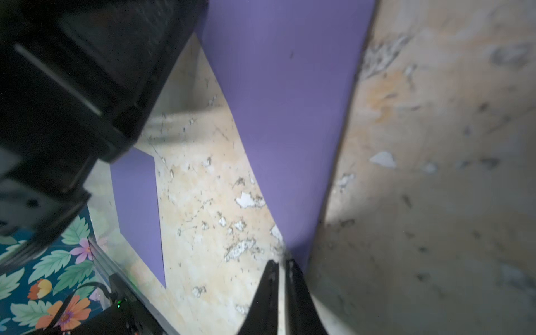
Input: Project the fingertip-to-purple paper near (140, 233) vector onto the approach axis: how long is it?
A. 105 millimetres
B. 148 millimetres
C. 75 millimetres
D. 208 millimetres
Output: A
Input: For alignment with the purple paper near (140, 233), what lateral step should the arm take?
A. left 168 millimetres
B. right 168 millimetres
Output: A
